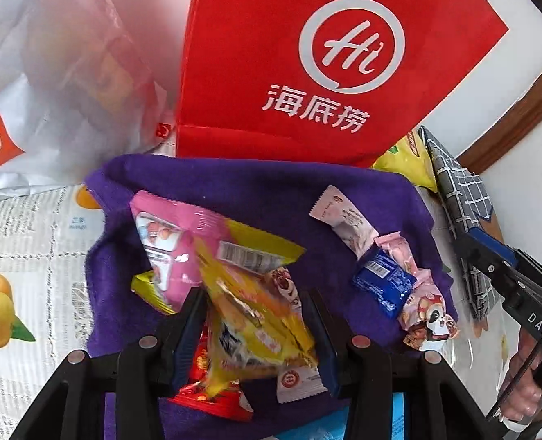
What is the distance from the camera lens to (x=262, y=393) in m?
0.15

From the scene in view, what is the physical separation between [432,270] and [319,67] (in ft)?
0.81

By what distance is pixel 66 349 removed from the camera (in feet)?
0.39

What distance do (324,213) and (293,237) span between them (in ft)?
0.14

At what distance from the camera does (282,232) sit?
226 millimetres

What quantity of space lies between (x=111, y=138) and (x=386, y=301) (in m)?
0.27

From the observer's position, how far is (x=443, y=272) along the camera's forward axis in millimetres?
242

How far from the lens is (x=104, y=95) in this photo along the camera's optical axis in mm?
128

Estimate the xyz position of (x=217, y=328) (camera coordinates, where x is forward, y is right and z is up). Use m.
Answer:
(0.108, -0.025, -0.051)

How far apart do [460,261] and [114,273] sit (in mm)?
456

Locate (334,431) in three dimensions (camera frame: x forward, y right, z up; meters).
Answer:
(0.111, 0.043, -0.130)

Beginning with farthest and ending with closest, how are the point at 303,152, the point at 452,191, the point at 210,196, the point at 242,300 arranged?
the point at 452,191, the point at 303,152, the point at 210,196, the point at 242,300

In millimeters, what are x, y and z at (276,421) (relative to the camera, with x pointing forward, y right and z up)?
(126, 7, -132)

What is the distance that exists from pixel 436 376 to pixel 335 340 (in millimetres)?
37

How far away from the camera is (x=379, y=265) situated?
8.97 inches

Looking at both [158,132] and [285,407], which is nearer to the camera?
[285,407]

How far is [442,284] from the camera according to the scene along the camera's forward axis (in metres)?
0.24

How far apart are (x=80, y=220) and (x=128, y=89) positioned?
0.11 m

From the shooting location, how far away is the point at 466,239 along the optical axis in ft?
0.48

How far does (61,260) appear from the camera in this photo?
14.5 centimetres

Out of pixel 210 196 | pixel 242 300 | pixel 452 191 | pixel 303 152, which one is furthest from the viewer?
pixel 452 191

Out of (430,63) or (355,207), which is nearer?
(430,63)

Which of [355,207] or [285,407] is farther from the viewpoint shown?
[355,207]
